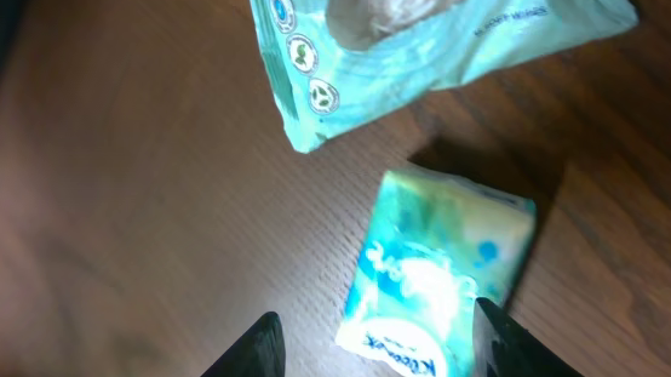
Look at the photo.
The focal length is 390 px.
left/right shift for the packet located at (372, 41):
Right 2mm
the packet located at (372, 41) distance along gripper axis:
58mm
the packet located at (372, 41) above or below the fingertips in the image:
Above
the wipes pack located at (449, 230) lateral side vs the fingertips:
Right
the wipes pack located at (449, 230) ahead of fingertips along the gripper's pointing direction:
38mm
